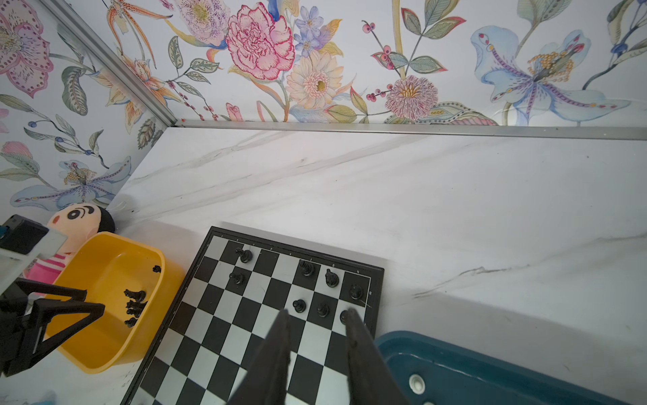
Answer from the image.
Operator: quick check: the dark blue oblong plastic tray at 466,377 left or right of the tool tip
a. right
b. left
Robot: a
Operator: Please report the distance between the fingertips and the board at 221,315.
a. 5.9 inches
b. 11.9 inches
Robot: b
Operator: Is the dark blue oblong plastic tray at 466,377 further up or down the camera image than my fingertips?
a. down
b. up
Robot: a
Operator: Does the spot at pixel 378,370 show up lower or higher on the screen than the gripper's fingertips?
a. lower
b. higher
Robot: a
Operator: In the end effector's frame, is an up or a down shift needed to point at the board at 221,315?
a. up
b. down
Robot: b
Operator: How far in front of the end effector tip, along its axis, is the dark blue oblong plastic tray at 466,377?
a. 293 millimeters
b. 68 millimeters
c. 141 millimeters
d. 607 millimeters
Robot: b
